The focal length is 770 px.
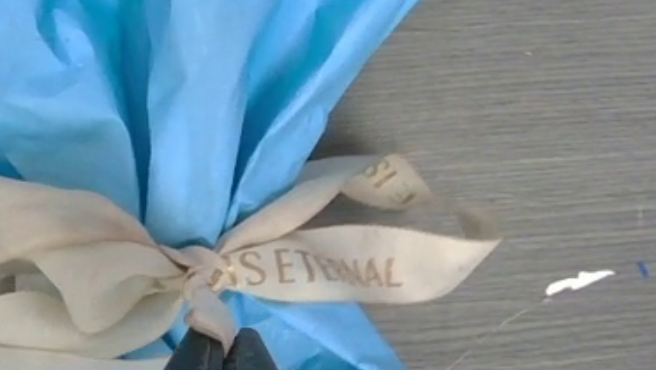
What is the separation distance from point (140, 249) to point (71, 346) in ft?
0.10

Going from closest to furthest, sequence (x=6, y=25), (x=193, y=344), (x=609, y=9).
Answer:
(x=193, y=344) < (x=6, y=25) < (x=609, y=9)

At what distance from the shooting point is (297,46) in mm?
180

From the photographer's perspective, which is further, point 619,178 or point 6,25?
point 619,178

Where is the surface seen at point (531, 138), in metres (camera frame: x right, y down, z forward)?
(0.079, -0.018, 0.315)

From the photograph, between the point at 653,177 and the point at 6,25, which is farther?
the point at 653,177

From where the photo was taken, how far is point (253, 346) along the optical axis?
0.412 feet

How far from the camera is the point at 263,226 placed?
0.18 meters

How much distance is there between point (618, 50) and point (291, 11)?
183mm

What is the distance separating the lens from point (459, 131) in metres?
0.31

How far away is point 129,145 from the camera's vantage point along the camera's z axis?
0.599ft

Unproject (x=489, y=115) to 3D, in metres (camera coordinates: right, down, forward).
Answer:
(0.062, -0.026, 0.311)

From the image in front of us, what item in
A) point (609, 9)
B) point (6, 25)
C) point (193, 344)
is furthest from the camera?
point (609, 9)

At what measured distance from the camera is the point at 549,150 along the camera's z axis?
0.32 m

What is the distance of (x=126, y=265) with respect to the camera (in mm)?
168

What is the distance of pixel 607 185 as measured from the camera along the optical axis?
32.3 centimetres

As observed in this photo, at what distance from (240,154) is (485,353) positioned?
183 millimetres

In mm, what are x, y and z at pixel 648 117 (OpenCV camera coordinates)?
(125, -26, 321)

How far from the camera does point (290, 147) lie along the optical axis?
18.2 centimetres

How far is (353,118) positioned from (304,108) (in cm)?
12.5

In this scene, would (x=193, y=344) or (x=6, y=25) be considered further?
(x=6, y=25)

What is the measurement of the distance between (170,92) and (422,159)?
0.15 meters

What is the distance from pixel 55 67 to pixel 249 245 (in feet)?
0.21
